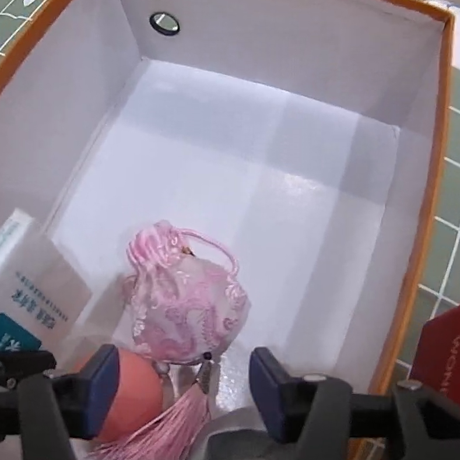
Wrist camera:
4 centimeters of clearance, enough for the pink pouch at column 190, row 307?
No
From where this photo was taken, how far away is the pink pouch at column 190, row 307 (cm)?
22.7
